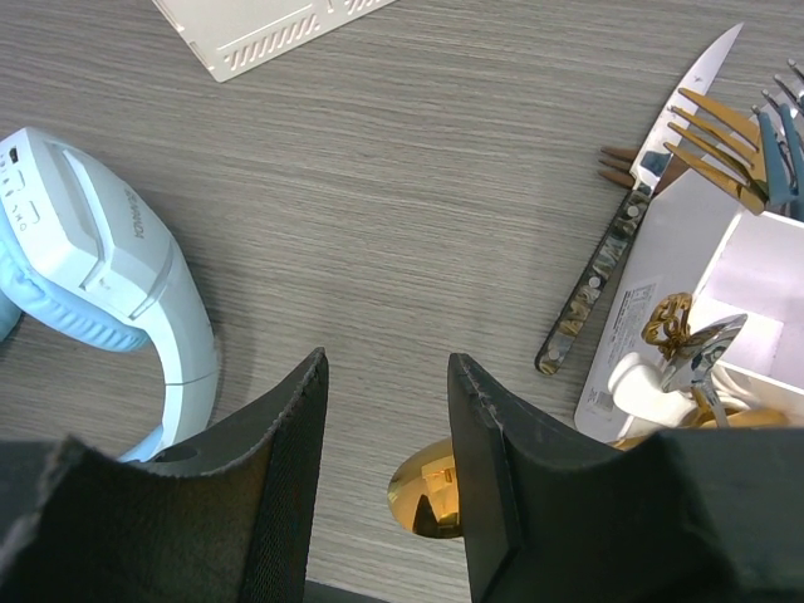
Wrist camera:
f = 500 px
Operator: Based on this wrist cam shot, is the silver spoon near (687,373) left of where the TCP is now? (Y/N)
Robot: N.
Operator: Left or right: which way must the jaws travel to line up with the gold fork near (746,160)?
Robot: From what I can see, right.
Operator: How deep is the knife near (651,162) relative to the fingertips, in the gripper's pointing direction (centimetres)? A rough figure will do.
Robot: About 16 centimetres.
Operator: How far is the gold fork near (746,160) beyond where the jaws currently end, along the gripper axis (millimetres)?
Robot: Looks like 48 millimetres.
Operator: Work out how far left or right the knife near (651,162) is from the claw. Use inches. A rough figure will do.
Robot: 6 inches to the right.
